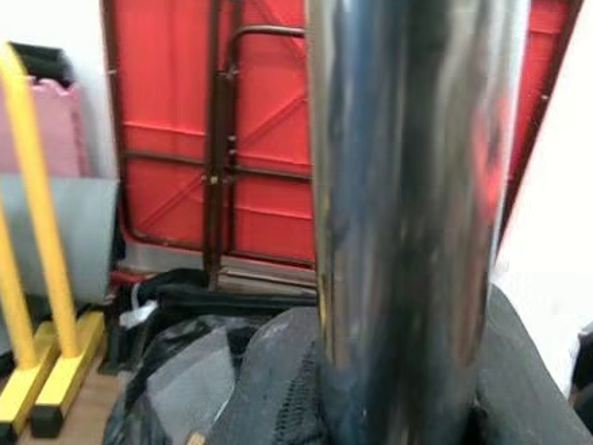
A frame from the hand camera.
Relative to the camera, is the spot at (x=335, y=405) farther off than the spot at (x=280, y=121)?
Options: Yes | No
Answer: No
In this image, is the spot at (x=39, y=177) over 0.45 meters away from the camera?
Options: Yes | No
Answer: Yes
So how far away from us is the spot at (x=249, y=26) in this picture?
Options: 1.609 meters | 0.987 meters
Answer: 0.987 meters
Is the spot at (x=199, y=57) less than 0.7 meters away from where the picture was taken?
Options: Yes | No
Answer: No
